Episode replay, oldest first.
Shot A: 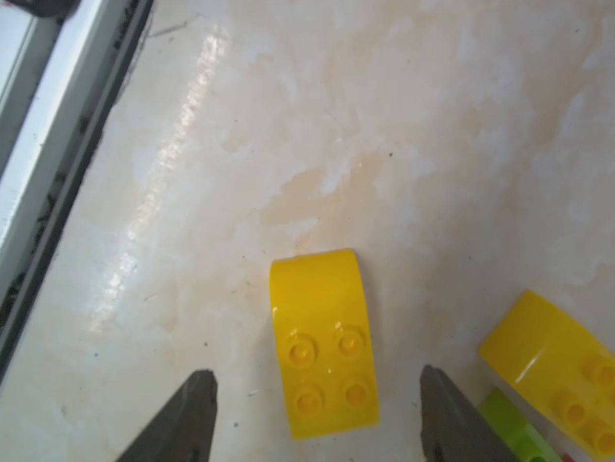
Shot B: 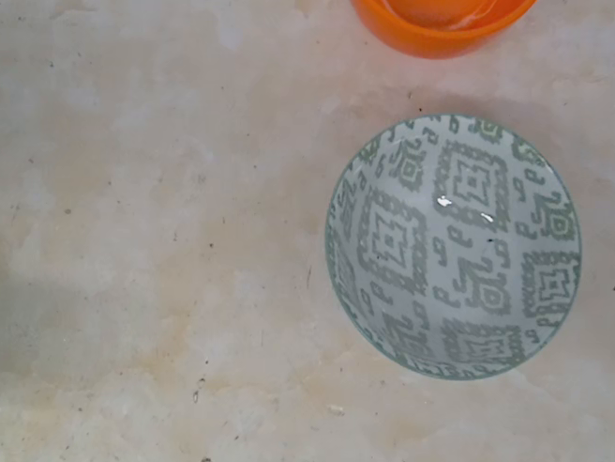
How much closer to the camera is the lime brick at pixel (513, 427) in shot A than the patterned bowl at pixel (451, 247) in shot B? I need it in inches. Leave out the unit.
8.1
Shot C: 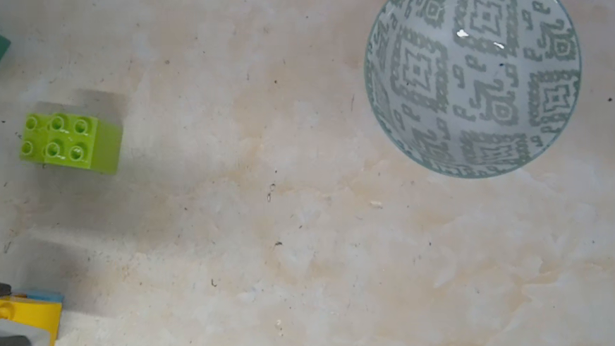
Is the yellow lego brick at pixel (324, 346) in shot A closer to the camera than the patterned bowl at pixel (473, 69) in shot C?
yes
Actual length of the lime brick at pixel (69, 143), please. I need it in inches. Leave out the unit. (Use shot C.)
2.5
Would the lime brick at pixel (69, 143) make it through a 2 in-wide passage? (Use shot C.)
yes
